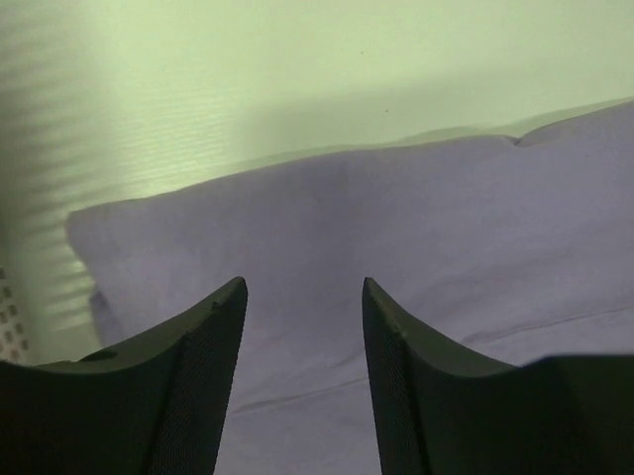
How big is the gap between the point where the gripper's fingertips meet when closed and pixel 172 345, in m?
0.07

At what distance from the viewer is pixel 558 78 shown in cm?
25.3

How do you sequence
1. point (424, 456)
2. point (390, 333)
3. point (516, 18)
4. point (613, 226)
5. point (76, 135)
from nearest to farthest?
1. point (424, 456)
2. point (390, 333)
3. point (76, 135)
4. point (516, 18)
5. point (613, 226)

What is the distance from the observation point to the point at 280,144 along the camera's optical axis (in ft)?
0.77

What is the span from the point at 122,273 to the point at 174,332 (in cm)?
16.6

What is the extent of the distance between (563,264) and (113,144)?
0.30m

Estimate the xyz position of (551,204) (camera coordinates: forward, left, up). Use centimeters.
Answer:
(26.4, -16.0, 2.5)

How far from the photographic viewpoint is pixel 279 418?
0.26 metres

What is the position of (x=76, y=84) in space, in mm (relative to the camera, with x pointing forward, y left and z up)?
(217, 135, 88)

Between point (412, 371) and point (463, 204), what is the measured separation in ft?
0.67

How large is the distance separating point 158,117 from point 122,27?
5.2 cm

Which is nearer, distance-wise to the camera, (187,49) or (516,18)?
(187,49)

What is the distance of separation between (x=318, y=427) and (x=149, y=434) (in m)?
0.22

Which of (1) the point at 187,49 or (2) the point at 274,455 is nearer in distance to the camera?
(1) the point at 187,49

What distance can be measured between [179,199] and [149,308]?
0.07m

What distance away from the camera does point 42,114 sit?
0.22 meters

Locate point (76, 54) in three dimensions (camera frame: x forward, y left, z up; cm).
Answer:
(21.5, 13.4, 10.4)

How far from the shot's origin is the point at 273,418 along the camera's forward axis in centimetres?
25.9

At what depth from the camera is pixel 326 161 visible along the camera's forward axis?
241mm

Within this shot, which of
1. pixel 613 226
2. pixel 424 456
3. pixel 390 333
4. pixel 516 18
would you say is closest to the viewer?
pixel 424 456

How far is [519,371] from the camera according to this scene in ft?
0.12

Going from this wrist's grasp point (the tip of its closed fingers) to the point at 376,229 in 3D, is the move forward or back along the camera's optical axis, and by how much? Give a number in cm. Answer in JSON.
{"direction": "forward", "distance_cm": 10.1}

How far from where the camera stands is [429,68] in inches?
9.51

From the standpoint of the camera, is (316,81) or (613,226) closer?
(316,81)

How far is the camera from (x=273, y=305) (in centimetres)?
24.8

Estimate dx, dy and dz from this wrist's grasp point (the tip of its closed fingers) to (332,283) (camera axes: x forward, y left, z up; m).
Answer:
(0.102, -0.016, -0.011)

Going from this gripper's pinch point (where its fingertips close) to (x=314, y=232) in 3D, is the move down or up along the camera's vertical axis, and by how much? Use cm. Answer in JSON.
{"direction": "up", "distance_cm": 2.2}
